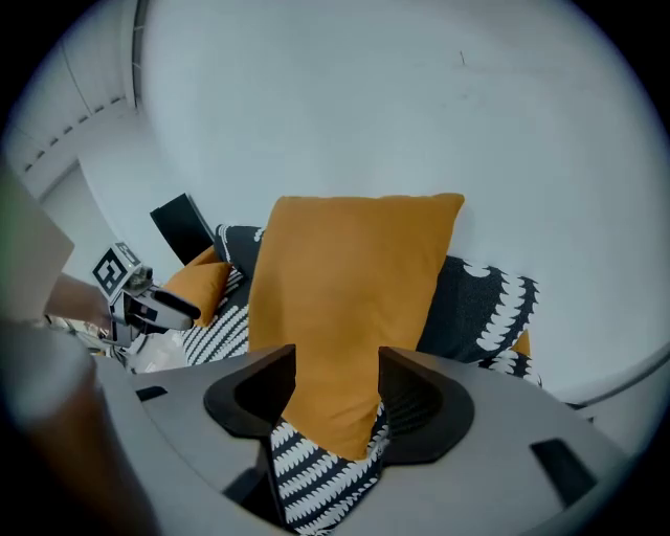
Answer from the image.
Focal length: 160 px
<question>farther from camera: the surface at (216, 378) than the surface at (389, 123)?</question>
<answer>no</answer>
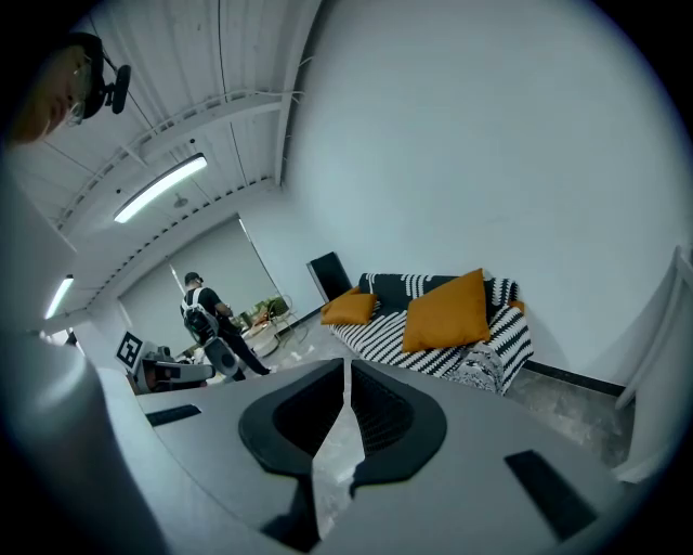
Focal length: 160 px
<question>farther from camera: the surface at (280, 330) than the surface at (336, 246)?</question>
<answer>yes</answer>
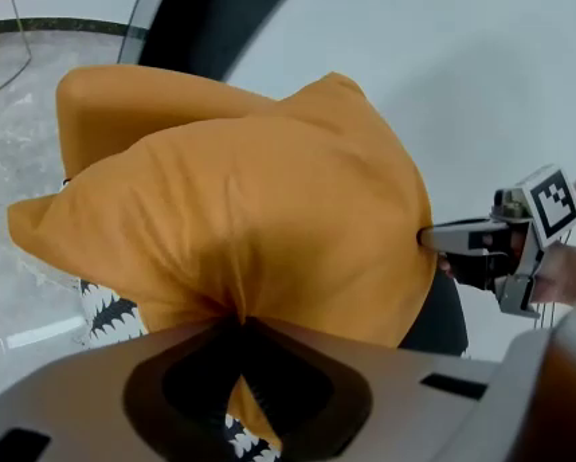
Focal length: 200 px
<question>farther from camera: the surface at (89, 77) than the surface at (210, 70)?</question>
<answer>no</answer>
